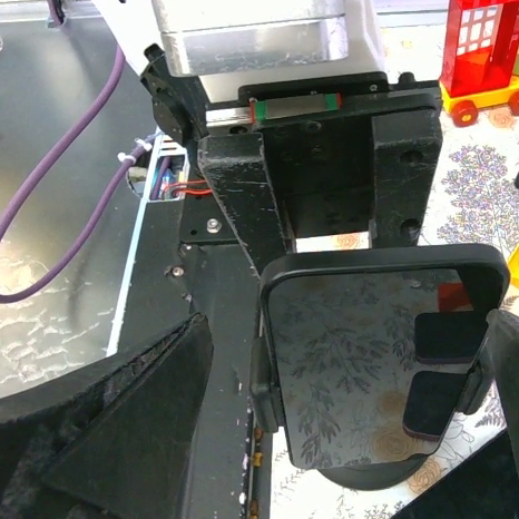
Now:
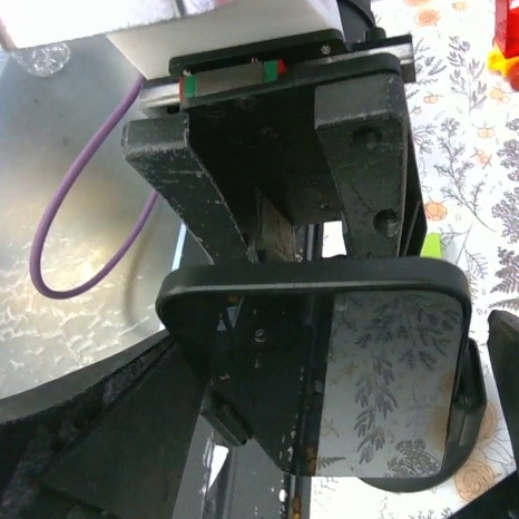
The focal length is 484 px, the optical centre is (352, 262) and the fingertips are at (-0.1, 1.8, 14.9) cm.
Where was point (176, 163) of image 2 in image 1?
[247, 174]
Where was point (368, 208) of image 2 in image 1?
[397, 217]
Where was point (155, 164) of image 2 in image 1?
[227, 174]
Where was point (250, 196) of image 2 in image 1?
[281, 208]
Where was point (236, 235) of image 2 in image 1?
[279, 240]
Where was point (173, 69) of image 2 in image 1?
[242, 95]
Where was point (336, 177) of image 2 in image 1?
[377, 190]
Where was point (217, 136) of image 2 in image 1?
[276, 153]
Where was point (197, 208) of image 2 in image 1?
[250, 215]
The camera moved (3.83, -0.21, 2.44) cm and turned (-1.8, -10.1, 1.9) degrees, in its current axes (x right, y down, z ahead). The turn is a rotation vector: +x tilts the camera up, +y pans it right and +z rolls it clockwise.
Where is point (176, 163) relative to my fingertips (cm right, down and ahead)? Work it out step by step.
In image 1: (247, 174)
Lens distortion: small
With the camera's turn undone = (247, 174) rotated by (1.8, 10.1, -1.9) degrees = (331, 162)
Disparity in x = 331 - 176 = 155 px
Pixels from centre = 331 - 352 = -21 px
Depth = (focal length * move right - pixels from centre * move ahead) / disparity = (484 * 3.83 - (-21) * 2.44) / 155 = (1853.72 - (-51.24)) / 155 = 1904.96 / 155 = 12.3 cm
Right of the camera = (x - centre x) * depth / focal length = (176 - 352) * 12.3 / 484 = -4.5 cm
Down from the camera = (y - centre y) * depth / focal length = (163 - 262) * 12.3 / 484 = -2.5 cm
From the fingertips = (right, down, depth) - fingertips = (-4.5, -2.5, 12.3) - (-0.1, 1.8, 14.9) = (-4.4, -4.3, -2.6) cm
Between the fingers? no
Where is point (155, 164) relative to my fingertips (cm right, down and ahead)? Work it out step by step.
In image 1: (227, 174)
Lens distortion: small
With the camera's turn undone = (227, 174) rotated by (1.8, 10.1, -1.9) degrees = (311, 164)
Disparity in x = 311 - 155 = 156 px
Pixels from centre = 311 - 352 = -41 px
Depth = (focal length * move right - pixels from centre * move ahead) / disparity = (484 * 3.83 - (-41) * 2.44) / 156 = (1853.72 - (-100.04)) / 156 = 1953.76 / 156 = 12.5 cm
Right of the camera = (x - centre x) * depth / focal length = (155 - 352) * 12.5 / 484 = -5.1 cm
Down from the camera = (y - centre y) * depth / focal length = (164 - 262) * 12.5 / 484 = -2.5 cm
From the fingertips = (right, down, depth) - fingertips = (-5.1, -2.5, 12.5) - (-0.1, 1.8, 14.9) = (-5.0, -4.3, -2.4) cm
Between the fingers? no
